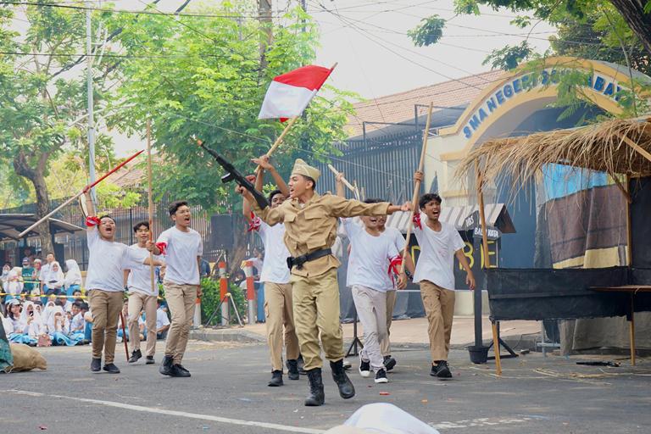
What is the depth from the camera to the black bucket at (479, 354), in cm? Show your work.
Edges: (469, 354), (487, 354)
Real span parallel to the image plane ≈ 22.8 cm
Apparent span = 487 - 469 = 18 px
Focal length ≈ 1000 px
Depth = focal length * real span / apparent span = 1000 * 22.8 / 18 = 1266.7 cm
